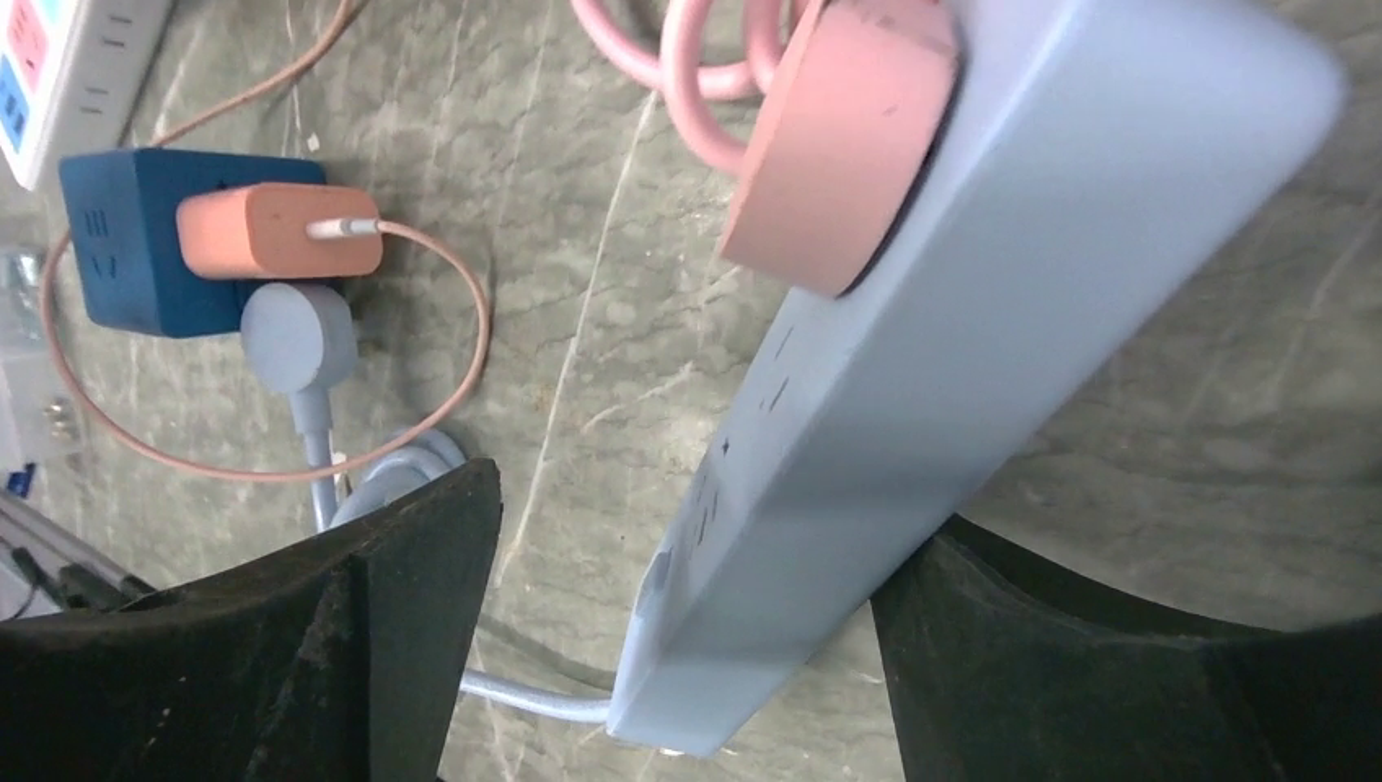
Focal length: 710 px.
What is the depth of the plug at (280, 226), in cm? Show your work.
Actual size ~ 2.8 cm
Opposite edges: (280, 183), (280, 279)
Size in the image = 279 - 183 = 96 px
Depth = focal length * actual size / size in the image = 710 * 2.8 / 96 = 20.7 cm
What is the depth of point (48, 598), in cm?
46.1
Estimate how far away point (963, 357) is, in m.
0.08
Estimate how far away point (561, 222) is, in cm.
20.3
